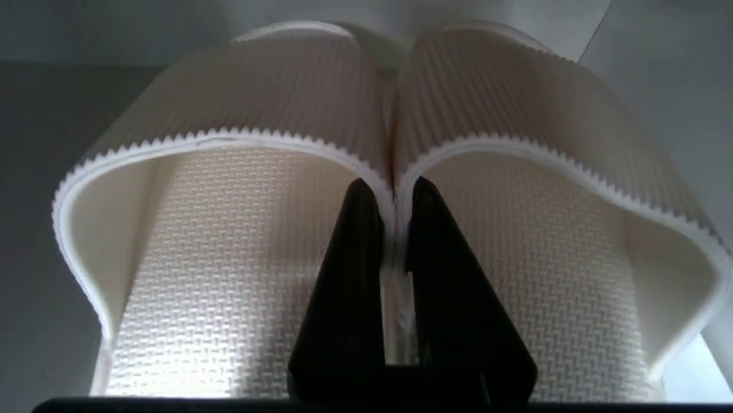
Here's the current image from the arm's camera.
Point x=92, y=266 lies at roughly 12 centimetres from the camera.
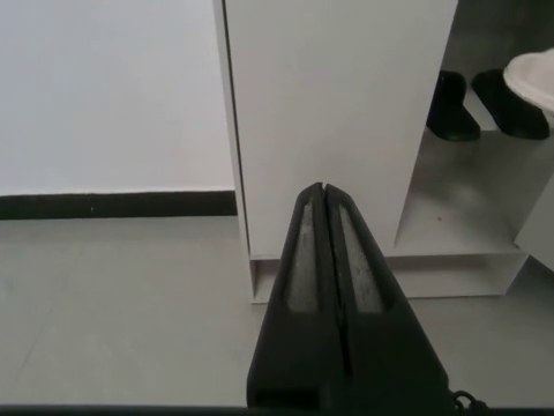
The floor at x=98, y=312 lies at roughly 80 centimetres from the camera.
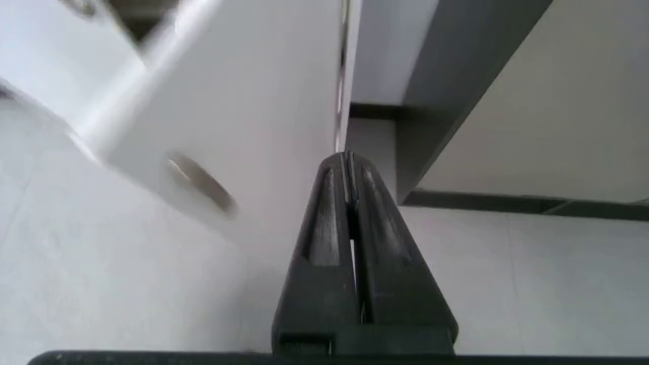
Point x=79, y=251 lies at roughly 97 centimetres from the camera.
